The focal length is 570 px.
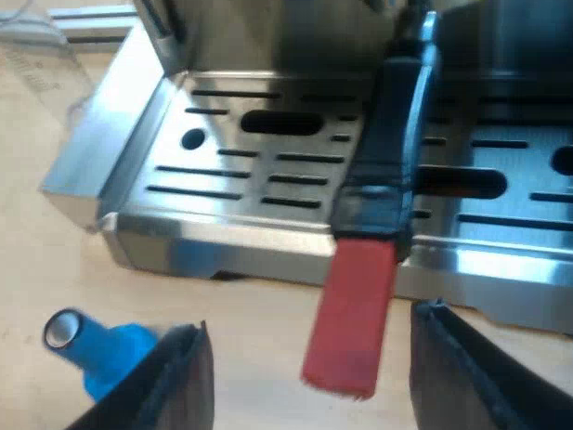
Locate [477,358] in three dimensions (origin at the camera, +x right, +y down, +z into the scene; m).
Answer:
(0.032, 0.024, 0.095)

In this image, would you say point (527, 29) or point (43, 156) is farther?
point (43, 156)

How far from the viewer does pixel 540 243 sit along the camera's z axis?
0.266 metres

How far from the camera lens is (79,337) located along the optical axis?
0.298 metres

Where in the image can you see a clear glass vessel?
(46, 72)

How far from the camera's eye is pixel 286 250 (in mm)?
311

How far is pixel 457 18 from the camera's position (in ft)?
1.000

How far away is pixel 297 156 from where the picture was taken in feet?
1.114

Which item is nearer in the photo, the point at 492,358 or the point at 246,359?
the point at 492,358

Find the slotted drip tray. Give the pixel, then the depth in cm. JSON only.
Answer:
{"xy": [241, 179], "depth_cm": 34.0}

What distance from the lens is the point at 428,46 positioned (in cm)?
21.5

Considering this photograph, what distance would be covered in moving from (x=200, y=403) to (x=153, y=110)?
320 millimetres

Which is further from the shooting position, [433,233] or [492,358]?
[433,233]

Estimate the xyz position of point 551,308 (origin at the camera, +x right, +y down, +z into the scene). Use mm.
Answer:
(127, 45, 271)

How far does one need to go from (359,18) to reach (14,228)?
311 mm

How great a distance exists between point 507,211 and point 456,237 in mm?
28

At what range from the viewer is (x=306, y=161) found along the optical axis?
33.6 centimetres

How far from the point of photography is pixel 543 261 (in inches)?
10.33

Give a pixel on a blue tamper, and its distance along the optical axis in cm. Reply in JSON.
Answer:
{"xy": [102, 354], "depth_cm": 31.7}
